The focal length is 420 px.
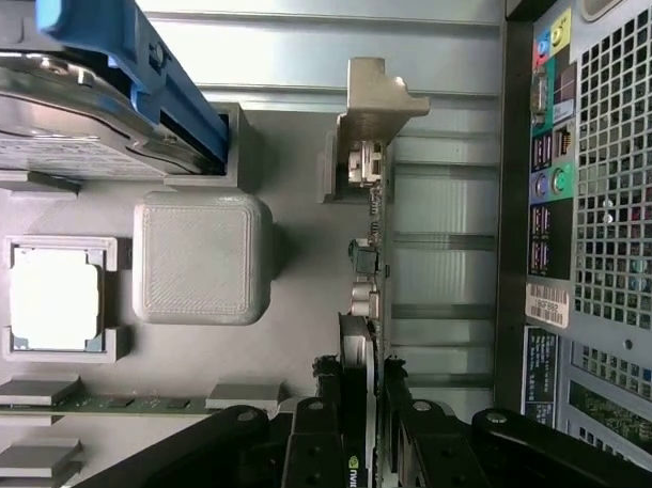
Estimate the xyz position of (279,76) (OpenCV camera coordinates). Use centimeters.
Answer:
(-2.6, -9.3, 23.5)

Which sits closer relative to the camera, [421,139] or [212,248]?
[212,248]

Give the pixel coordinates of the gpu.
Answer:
[368,257]

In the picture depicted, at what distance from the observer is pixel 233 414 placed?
0.100 m

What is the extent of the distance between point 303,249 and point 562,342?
0.479 feet

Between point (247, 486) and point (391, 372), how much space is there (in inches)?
2.39

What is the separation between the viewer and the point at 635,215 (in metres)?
0.147

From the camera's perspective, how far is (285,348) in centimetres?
22.8

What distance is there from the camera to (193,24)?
0.769 ft

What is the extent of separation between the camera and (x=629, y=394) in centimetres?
15.6

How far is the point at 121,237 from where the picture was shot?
0.730 ft

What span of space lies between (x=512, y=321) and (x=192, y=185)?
0.176 metres

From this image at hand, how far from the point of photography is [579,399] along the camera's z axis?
0.652ft

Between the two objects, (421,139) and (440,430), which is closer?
(440,430)

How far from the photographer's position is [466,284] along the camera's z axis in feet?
0.772

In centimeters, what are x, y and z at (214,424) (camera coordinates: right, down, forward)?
(-2.6, 4.2, 9.6)

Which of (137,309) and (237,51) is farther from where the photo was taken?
(237,51)

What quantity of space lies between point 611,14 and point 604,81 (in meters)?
0.024
